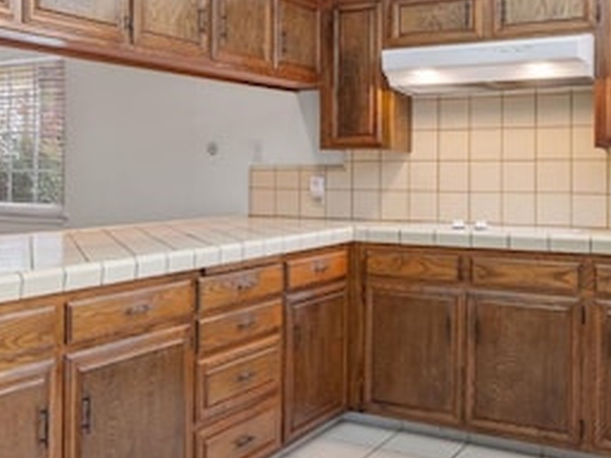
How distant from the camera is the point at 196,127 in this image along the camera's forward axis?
4.78m

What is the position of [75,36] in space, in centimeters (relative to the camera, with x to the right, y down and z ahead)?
(-79, -66, 269)

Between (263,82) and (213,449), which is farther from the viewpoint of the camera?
(263,82)

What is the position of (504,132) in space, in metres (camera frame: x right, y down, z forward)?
(0.97, -0.48, 4.14)

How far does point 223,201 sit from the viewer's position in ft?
15.5

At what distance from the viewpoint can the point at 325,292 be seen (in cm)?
372

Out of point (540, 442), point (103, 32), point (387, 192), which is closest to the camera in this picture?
point (103, 32)

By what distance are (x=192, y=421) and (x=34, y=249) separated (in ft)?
2.64

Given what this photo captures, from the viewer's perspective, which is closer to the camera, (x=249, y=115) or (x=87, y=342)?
(x=87, y=342)

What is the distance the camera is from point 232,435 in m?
3.10

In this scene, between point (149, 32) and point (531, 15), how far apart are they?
1.80 m

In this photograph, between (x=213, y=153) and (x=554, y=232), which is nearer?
(x=554, y=232)

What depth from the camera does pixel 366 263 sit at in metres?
3.89

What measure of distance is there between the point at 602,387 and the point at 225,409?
5.10ft

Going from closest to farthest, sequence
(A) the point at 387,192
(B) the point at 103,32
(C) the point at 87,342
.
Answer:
(C) the point at 87,342
(B) the point at 103,32
(A) the point at 387,192

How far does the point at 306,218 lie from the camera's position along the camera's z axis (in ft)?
14.9

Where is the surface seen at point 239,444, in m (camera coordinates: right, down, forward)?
(-0.26, 0.81, 3.16)

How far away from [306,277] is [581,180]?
56.6 inches

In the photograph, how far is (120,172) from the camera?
5121 mm

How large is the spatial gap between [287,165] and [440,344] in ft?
4.41

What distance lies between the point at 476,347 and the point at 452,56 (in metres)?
1.29

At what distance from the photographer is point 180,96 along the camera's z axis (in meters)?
4.81

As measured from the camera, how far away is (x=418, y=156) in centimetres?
432
